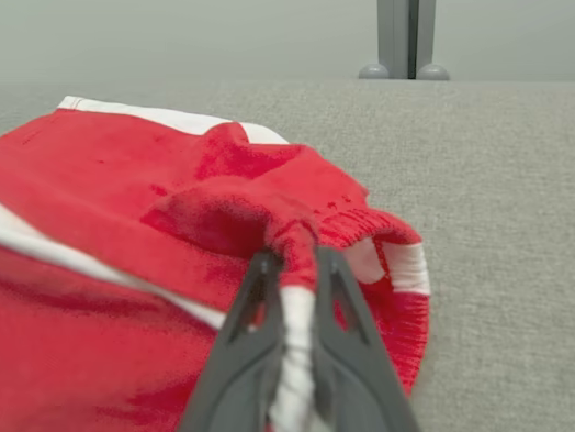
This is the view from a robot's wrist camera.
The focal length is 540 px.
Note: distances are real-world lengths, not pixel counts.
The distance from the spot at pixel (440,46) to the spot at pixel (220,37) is 27.2 cm.
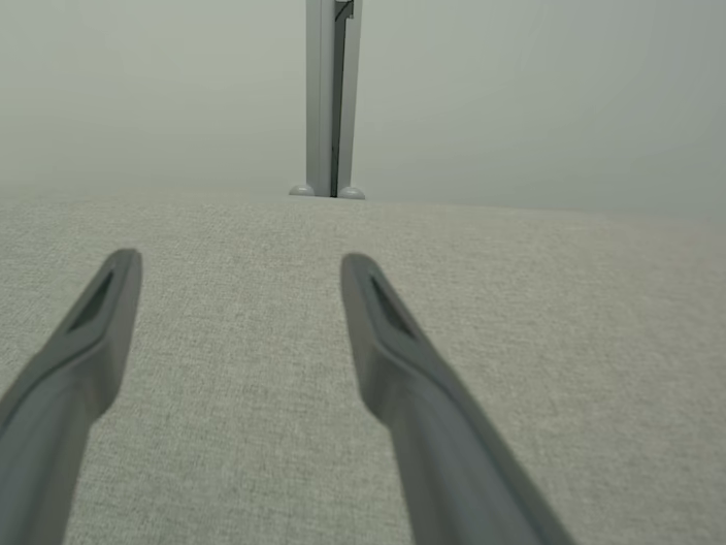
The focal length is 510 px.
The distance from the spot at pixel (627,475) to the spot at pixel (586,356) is 6.7 cm.
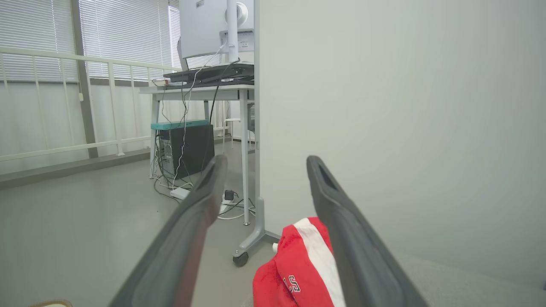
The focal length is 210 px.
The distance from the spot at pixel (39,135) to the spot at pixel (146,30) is 130.6 cm.
